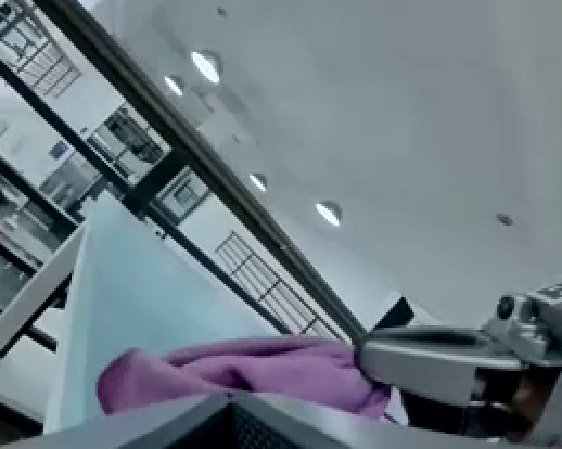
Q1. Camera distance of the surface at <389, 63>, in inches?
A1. 123.4in.

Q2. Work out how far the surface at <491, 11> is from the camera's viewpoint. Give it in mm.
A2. 2096mm.

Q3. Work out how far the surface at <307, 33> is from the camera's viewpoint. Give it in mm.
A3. 3420mm.

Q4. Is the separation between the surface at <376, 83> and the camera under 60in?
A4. No.

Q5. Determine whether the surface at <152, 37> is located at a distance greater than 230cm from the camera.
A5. Yes.

